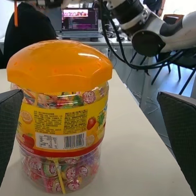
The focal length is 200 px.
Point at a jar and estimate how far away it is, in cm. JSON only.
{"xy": [60, 114], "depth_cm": 22.6}
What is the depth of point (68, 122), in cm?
23.1
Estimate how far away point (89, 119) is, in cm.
23.8
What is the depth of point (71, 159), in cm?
25.5
